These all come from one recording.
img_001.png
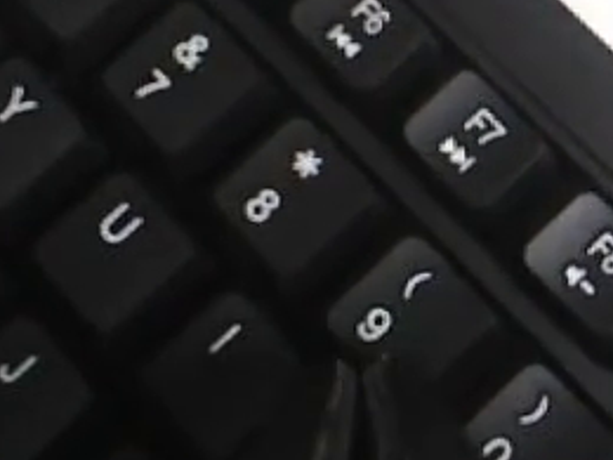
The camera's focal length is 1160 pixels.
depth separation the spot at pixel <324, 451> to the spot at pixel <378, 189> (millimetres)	37
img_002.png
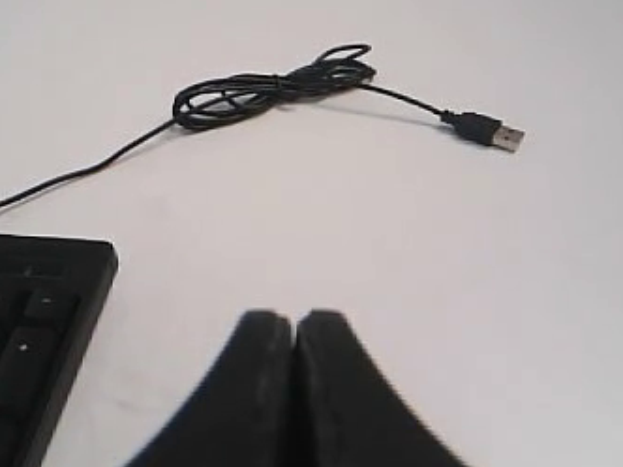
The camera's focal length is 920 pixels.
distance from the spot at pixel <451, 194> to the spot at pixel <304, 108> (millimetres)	101
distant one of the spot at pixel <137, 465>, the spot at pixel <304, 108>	spot at pixel <304, 108>
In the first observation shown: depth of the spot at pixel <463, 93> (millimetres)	131
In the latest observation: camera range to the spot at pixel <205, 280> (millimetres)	387
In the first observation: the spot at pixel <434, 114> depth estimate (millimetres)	131
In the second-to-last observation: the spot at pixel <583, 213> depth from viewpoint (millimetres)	127
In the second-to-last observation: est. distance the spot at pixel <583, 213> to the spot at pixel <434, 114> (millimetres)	20
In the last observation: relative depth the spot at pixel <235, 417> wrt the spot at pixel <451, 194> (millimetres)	-344
